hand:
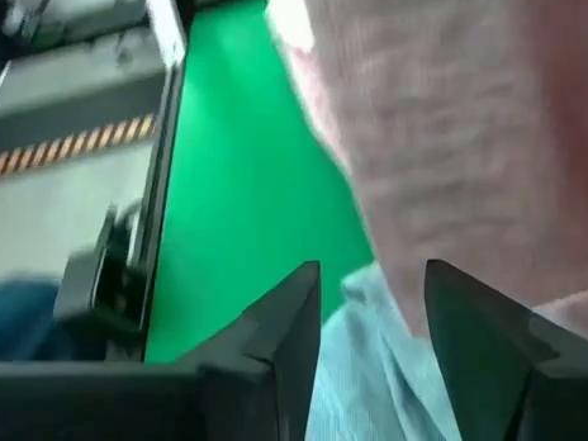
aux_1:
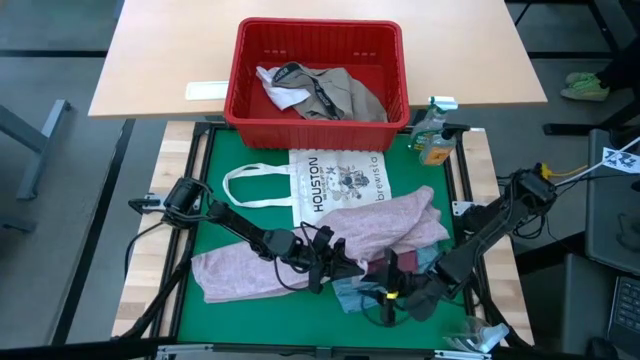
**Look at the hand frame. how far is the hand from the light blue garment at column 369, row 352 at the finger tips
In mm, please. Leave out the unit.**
104

